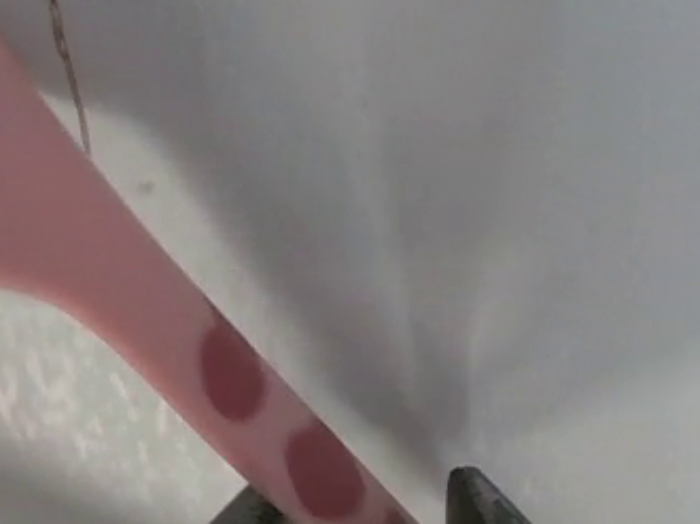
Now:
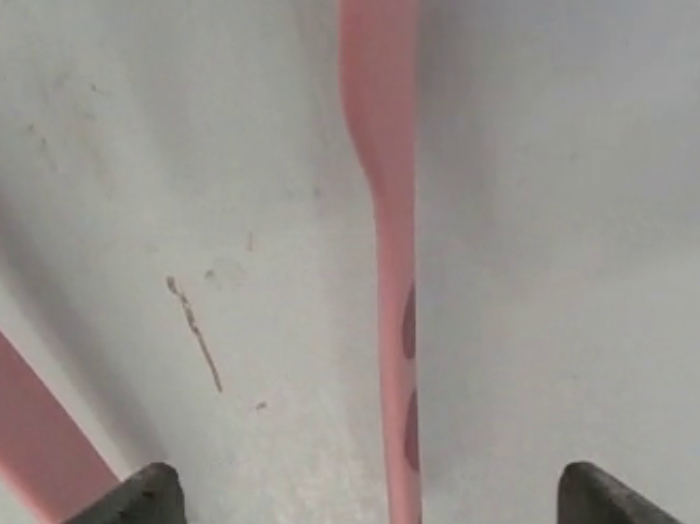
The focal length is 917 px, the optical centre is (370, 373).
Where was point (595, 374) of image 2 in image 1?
[613, 230]
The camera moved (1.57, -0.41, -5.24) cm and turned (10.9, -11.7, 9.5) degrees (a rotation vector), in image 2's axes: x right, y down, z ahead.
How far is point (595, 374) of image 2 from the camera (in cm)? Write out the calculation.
Match in image 1: (613, 230)
Lens distortion: small
With the camera's turn undone = (613, 230) rotated by (-10.9, 11.7, -9.5) degrees = (807, 345)
Disparity in x = 807 − 595 = 212 px
Pixels from centre = 807 − 370 = 437 px
Depth = (focal length × move right − pixels from centre × move ahead) ÷ disparity = (917 × 1.57 − 437 × (-5.24)) ÷ 212 = (1439.69 − (-2289.88)) ÷ 212 = 3729.57 ÷ 212 = 17.6 cm
